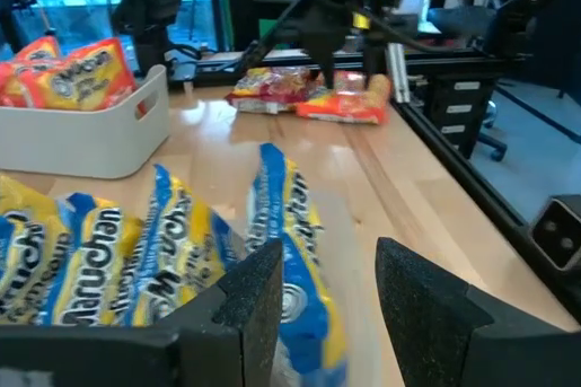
- TCP proximity winner the white bin at x=99, y=143 vs the packet at x=14, y=228: the packet
